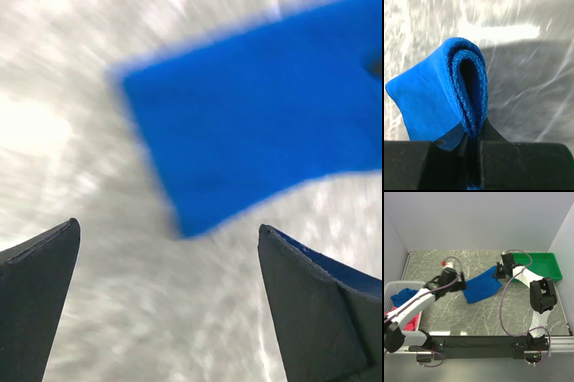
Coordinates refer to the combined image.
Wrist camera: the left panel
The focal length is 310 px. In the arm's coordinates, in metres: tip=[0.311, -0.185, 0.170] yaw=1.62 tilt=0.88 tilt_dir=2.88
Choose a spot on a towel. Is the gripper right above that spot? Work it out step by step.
Towel: at (277, 103)
Spot straight below the gripper: (118, 201)
Error right in the image ≈ 0.156 m
Error up in the image ≈ 0.100 m
Image right, in the arm's axes = (cos(yaw), sin(yaw)) = (cos(1.62), sin(1.62)) = (-0.049, 0.999)
Image up, in the arm's axes = (-sin(yaw), cos(yaw)) = (-0.999, -0.049)
Move = error right * image right + error up * image up = 0.156 * (-0.049, 0.999) + 0.100 * (-0.999, -0.049) = (-0.108, 0.151) m
Goal = tip + move = (0.311, -0.185) + (-0.108, 0.151) = (0.203, -0.034) m
Distance to move = sqrt((-0.108)^2 + 0.151^2) = 0.186 m
Lined up (within 0.02 m)? 0.186 >= 0.02, so no
